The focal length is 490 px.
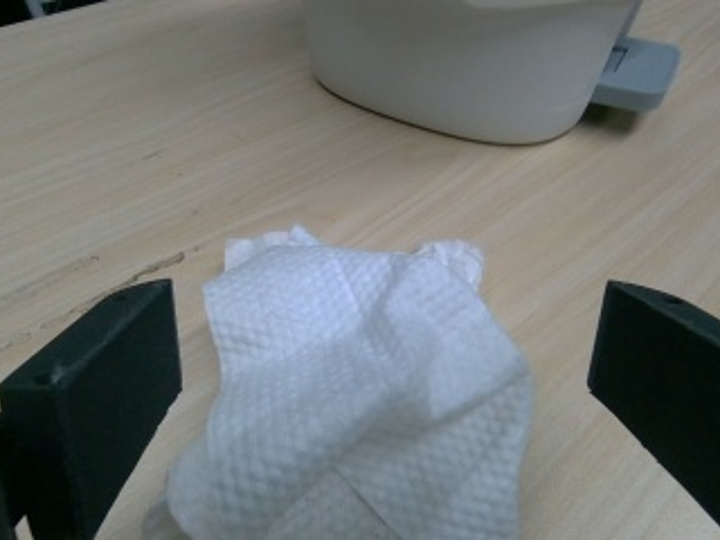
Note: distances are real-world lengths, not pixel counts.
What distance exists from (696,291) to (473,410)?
129mm

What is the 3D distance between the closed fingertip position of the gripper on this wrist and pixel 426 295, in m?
0.027

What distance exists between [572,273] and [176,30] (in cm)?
35.0

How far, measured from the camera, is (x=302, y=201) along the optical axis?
0.237 m

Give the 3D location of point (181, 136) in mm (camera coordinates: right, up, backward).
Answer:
(-102, 77, -275)

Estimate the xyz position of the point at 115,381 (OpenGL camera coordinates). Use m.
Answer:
(-0.037, -0.017, -0.072)

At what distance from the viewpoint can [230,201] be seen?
9.31 inches

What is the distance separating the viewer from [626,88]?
0.256 meters

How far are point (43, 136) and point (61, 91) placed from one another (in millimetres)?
55

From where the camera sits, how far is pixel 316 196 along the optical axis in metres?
0.239

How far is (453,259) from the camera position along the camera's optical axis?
200mm

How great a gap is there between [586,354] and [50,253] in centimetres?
22.5

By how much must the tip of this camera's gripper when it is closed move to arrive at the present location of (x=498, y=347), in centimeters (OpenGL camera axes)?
(3.2, -1.3, -1.8)

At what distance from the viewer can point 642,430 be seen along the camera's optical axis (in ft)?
0.290

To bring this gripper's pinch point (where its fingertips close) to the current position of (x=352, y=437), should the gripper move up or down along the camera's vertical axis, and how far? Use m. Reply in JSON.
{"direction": "down", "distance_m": 0.031}

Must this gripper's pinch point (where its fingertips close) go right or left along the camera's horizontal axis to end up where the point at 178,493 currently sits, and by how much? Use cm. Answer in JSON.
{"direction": "left", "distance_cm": 4.7}

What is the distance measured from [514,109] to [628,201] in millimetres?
72

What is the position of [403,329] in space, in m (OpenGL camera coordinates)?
(0.011, -0.016, -0.128)

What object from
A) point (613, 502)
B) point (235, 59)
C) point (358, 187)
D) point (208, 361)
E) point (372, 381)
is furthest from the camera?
point (235, 59)

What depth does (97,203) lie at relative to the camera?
235 millimetres

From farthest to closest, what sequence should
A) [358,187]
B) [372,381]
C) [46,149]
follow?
1. [46,149]
2. [358,187]
3. [372,381]

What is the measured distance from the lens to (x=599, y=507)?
0.473 feet

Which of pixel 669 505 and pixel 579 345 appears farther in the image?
pixel 579 345

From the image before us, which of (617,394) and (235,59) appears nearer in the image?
(617,394)

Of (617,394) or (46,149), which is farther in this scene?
(46,149)

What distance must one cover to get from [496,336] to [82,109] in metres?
0.290

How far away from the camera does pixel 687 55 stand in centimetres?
34.9
